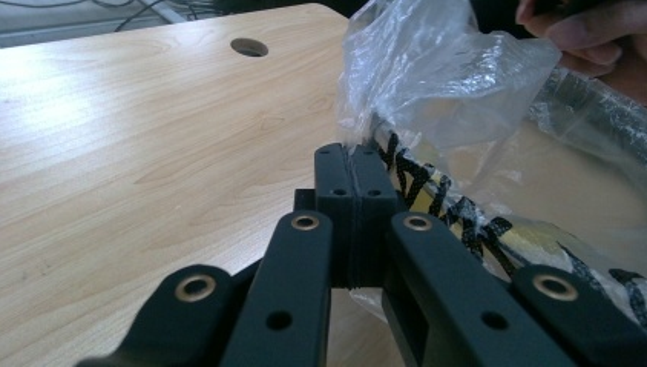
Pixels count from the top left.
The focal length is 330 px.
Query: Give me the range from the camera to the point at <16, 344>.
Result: 166 millimeters
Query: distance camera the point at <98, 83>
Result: 311 millimeters
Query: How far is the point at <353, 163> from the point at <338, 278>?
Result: 35 millimeters
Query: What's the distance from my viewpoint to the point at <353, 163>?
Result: 105 millimeters
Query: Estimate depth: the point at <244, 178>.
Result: 279 millimeters
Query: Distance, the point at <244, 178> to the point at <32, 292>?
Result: 149 millimeters
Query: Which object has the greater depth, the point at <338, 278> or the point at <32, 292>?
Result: the point at <32, 292>
